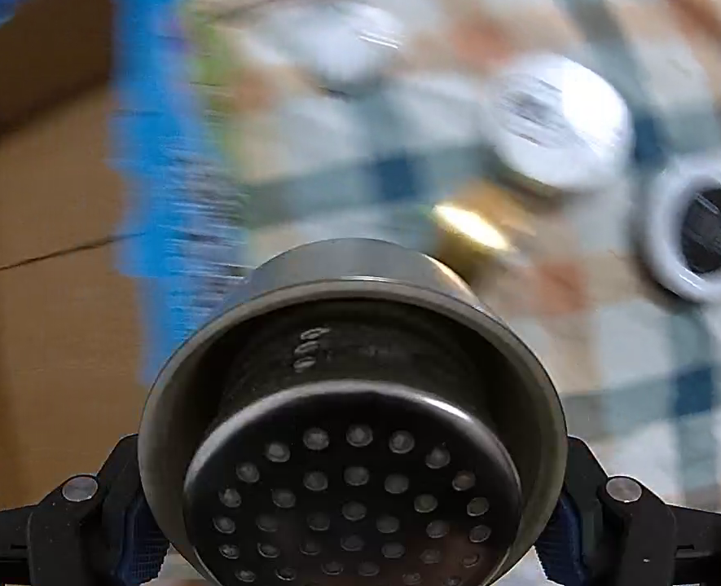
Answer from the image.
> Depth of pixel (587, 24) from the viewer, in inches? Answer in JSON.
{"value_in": 9.5}
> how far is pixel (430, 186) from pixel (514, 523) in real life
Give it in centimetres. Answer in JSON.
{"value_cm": 22.7}
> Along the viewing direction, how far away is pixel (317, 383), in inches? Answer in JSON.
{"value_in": 2.5}
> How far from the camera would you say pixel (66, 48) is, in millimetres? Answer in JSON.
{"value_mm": 251}
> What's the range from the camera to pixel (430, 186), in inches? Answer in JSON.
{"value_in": 10.8}
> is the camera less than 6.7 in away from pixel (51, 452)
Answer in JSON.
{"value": false}
